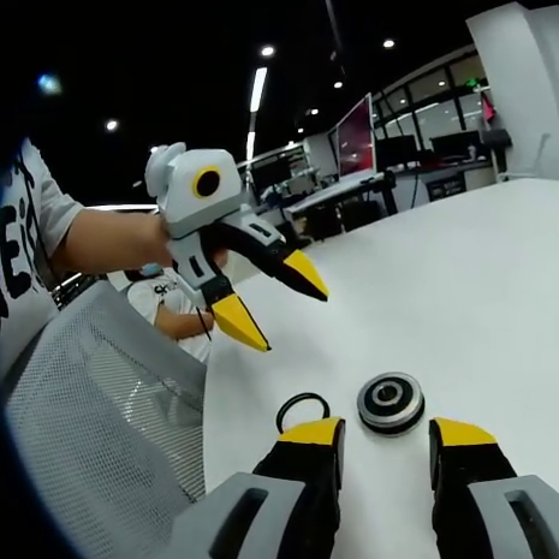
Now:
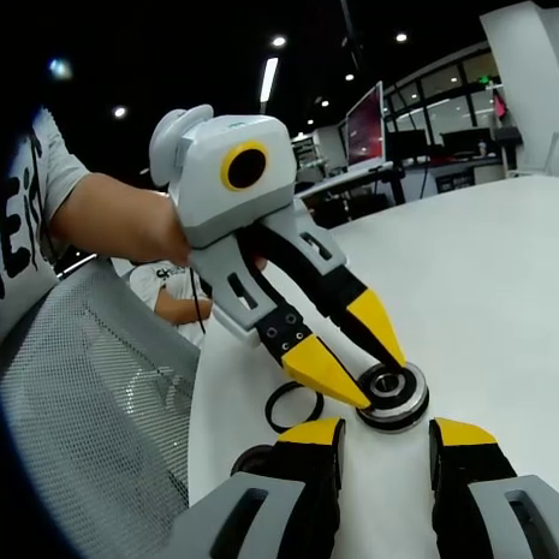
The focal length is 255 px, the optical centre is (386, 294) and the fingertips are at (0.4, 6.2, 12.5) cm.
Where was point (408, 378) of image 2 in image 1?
[405, 387]
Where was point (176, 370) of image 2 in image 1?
[177, 382]
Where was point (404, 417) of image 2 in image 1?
[403, 422]
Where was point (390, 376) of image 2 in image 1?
[389, 387]
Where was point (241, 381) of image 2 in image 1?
[250, 394]
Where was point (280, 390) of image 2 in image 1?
[290, 401]
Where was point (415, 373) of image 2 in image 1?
[411, 383]
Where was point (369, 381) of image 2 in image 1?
[370, 391]
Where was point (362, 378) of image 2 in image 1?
[364, 388]
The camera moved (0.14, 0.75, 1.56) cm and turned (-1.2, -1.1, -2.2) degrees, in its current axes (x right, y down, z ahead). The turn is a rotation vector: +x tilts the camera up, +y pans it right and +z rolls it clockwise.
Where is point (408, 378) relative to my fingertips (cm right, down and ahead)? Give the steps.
In image 1: (405, 387)
Lens distortion: small
Corrected for the turn = (405, 387) rotated by (1.2, 1.1, 2.2) degrees = (406, 382)
Shift in y = 382 - 378 = 4 px, too small to triangulate
Depth by eye ≈ 13.2 cm
Right of the camera ≈ 1.2 cm
Down from the camera ≈ 4.5 cm
Offset = (right, down, depth) - fingertips = (1.2, 4.5, 13.2) - (0.4, 6.2, 12.5) = (0.8, -1.7, 0.7) cm
If I closed now, would that point be between the fingertips? maybe
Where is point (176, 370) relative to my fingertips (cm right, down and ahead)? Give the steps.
In image 1: (177, 382)
Lens distortion: too large to triangulate
Depth by eye ≈ 19.6 cm
Right of the camera ≈ -22.6 cm
Down from the camera ≈ 8.3 cm
Offset = (right, down, depth) - fingertips = (-22.6, 8.3, 19.6) - (0.4, 6.2, 12.5) = (-23.0, 2.1, 7.1) cm
If I closed now, would that point be between the fingertips? no
